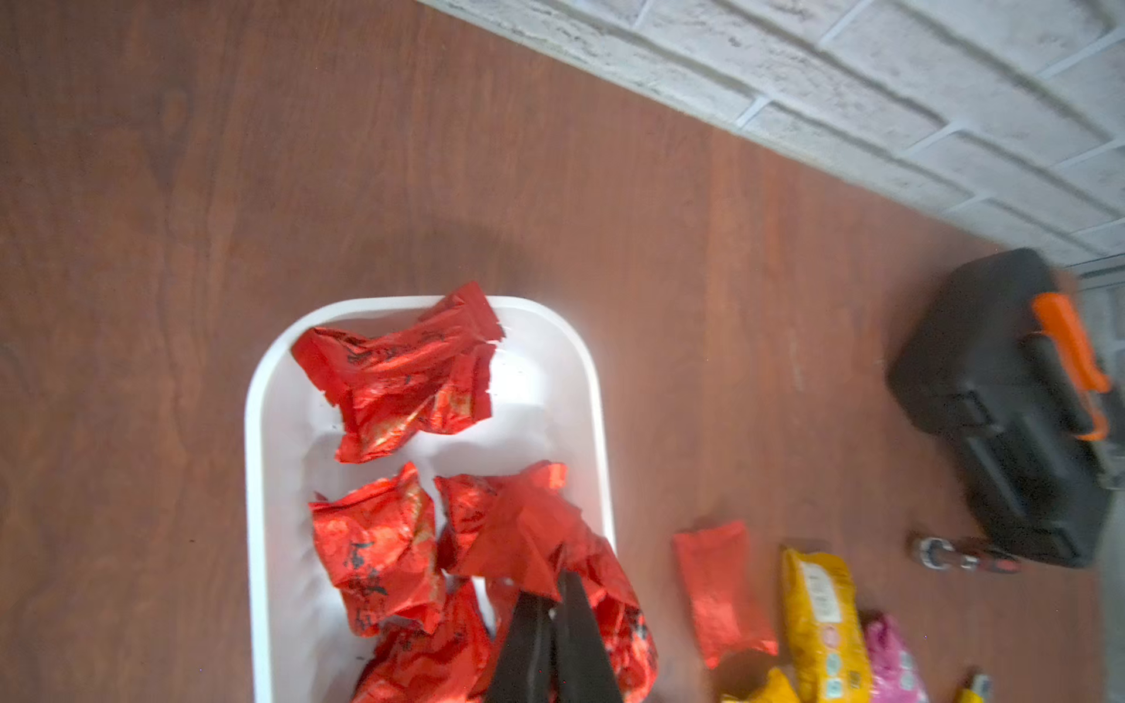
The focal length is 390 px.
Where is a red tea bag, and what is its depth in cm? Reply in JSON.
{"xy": [372, 531], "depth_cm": 19.8}
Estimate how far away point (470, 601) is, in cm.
22.1
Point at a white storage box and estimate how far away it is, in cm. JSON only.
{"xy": [545, 423], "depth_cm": 27.3}
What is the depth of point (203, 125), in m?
0.232
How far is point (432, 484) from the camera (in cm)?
24.4
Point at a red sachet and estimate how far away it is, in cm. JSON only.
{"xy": [712, 552], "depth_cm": 29.0}
